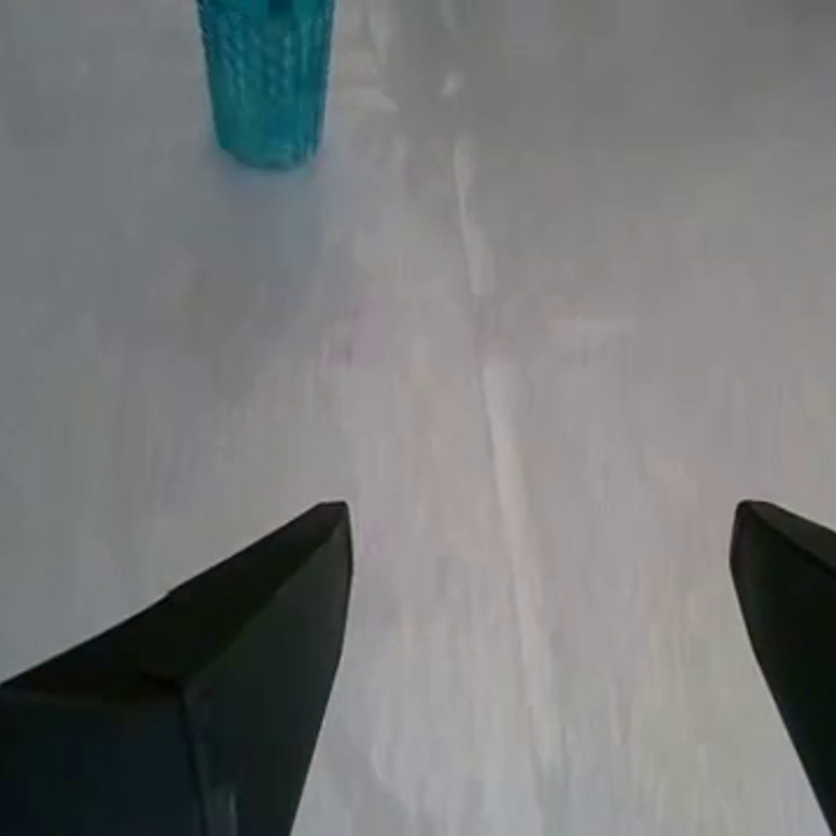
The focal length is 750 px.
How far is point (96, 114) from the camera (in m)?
0.382
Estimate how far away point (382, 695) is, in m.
0.363
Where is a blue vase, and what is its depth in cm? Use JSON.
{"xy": [265, 35], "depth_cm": 29.8}
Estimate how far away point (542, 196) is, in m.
0.433
